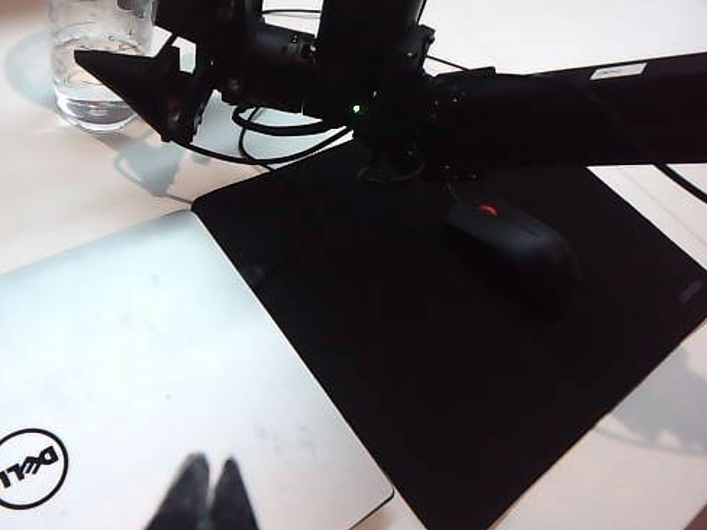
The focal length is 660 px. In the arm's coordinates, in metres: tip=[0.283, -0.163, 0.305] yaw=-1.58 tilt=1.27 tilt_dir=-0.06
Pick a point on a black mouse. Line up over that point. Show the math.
Black mouse: pixel (520, 254)
Where the gripper would land: below the picture
Offset right in the picture ~ 0.231 m
Offset up in the picture ~ 0.286 m
Picture right, in the arm's axes = (cos(yaw), sin(yaw)) = (cos(-1.58), sin(-1.58)) = (-0.009, -1.000)
Picture up, in the arm's axes = (-sin(yaw), cos(yaw)) = (1.000, -0.009)
Move = offset right * picture right + offset up * picture up = 0.231 * (-0.009, -1.000) + 0.286 * (1.000, -0.009) = (0.284, -0.234) m
New position = tip + move = (0.283, -0.163) + (0.284, -0.234) = (0.567, -0.397) m
Distance to move = sqrt(0.284**2 + (-0.234)**2) = 0.368 m
Lined up to begin with (within 0.02 m)? 0.368 >= 0.02, so no
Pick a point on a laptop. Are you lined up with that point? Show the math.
Laptop: pixel (19, 404)
Where the gripper would land: below the picture
Offset right in the picture ~ -0.088 m
Offset up in the picture ~ 0.132 m
Picture right, in the arm's axes = (cos(yaw), sin(yaw)) = (cos(-1.58), sin(-1.58)) = (-0.009, -1.000)
Picture up, in the arm's axes = (-sin(yaw), cos(yaw)) = (1.000, -0.009)
Move = offset right * picture right + offset up * picture up = -0.088 * (-0.009, -1.000) + 0.132 * (1.000, -0.009) = (0.133, 0.087) m
New position = tip + move = (0.283, -0.163) + (0.133, 0.087) = (0.416, -0.076) m
Distance to move = sqrt(0.133**2 + 0.087**2) = 0.159 m
Lined up (within 0.02 m)? 0.159 >= 0.02, so no
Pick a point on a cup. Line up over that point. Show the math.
Cup: pixel (97, 7)
Where the gripper would land: below the picture
Offset right in the picture ~ -0.090 m
Offset up in the picture ~ 0.354 m
Picture right, in the arm's axes = (cos(yaw), sin(yaw)) = (cos(-1.58), sin(-1.58)) = (-0.009, -1.000)
Picture up, in the arm's axes = (-sin(yaw), cos(yaw)) = (1.000, -0.009)
Move = offset right * picture right + offset up * picture up = -0.090 * (-0.009, -1.000) + 0.354 * (1.000, -0.009) = (0.355, 0.087) m
New position = tip + move = (0.283, -0.163) + (0.355, 0.087) = (0.638, -0.076) m
Distance to move = sqrt(0.355**2 + 0.087**2) = 0.366 m
Lined up to begin with (within 0.02 m)? 0.366 >= 0.02, so no
